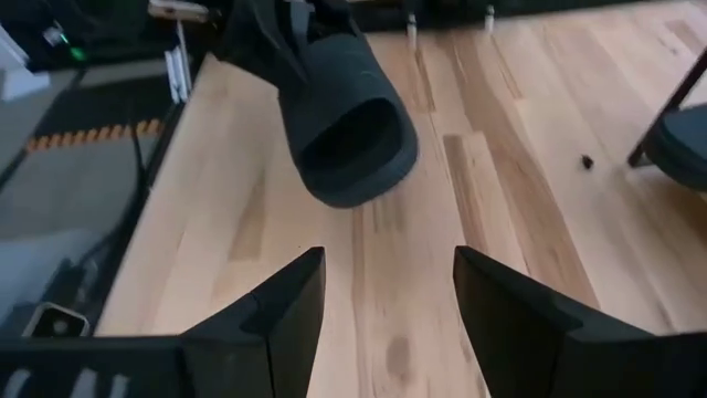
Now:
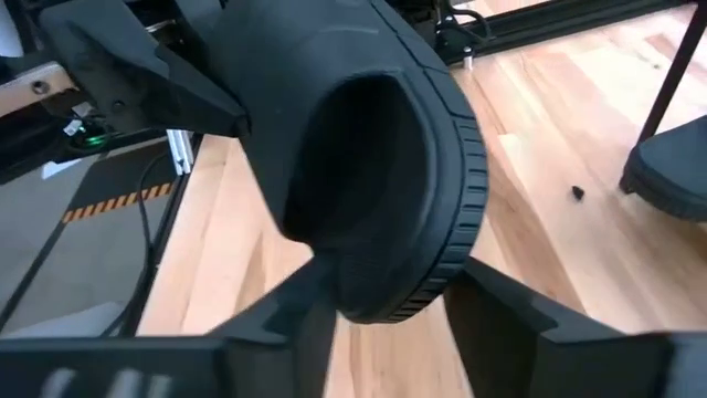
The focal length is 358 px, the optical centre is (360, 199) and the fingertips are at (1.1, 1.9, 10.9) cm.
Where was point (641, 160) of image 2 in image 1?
[667, 133]
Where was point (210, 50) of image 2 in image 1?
out of view
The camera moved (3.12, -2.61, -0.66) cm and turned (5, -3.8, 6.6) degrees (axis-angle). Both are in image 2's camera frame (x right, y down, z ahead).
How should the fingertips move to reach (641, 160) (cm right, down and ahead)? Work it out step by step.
In image 1: (667, 133)
Lens distortion: small
Without the rotation = (667, 133) rotated by (-5, 3.8, -6.6) degrees = (696, 124)
Parallax in x = 696 - 641 = 55 px
Pixels from centre = 696 - 360 = 336 px
Depth = (focal length × move right - pixels from centre × move ahead) / parallax = (358 × 3.12 - 336 × (-0.66)) / 55 = (1116.96 - (-221.76)) / 55 = 1338.72 / 55 = 24.3 cm
Right of the camera ≈ 19.3 cm
Down from the camera ≈ -2.7 cm
From the fingertips = (right, down, depth) - fingertips = (19.3, -2.7, 24.3) - (1.1, 1.9, 10.9) = (18.2, -4.6, 13.4) cm
Would the fingertips close on that exact spot? no
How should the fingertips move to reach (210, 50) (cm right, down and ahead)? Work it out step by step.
In image 1: out of view, so can't triangulate
Depth by eye ≈ 12.5 cm
Right of the camera = (x - centre x) × depth / focal length = (210 - 360) × 12.5 / 358 = -5.2 cm
Down from the camera = (y - centre y) × depth / focal length = (50 - 199) × 12.5 / 358 = -5.2 cm
From the fingertips = (right, down, depth) - fingertips = (-5.2, -5.2, 12.5) - (1.1, 1.9, 10.9) = (-6.3, -7.1, 1.6) cm
Would the fingertips close on that exact spot? no
